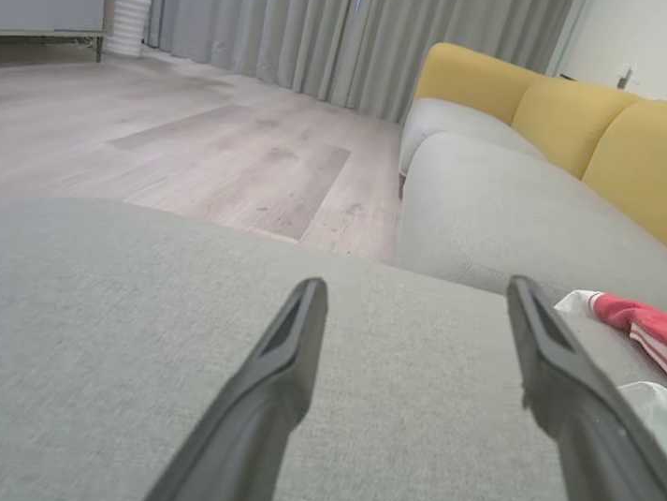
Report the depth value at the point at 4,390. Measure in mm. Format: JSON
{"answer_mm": 232}
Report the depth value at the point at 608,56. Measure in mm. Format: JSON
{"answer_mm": 2227}
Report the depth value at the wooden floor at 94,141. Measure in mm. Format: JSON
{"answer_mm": 1603}
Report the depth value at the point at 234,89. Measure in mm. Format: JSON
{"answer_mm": 2979}
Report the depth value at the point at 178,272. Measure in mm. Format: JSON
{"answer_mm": 352}
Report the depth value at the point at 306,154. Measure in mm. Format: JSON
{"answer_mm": 2092}
